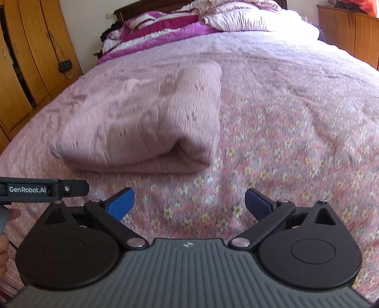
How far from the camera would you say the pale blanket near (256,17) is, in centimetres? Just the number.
97.7

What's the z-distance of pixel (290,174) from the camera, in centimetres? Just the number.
16.4

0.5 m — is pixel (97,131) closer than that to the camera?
Yes.

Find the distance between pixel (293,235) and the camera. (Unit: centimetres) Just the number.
5.3

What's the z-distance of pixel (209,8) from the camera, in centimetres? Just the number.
113.7

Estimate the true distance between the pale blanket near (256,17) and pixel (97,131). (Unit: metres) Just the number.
1.371

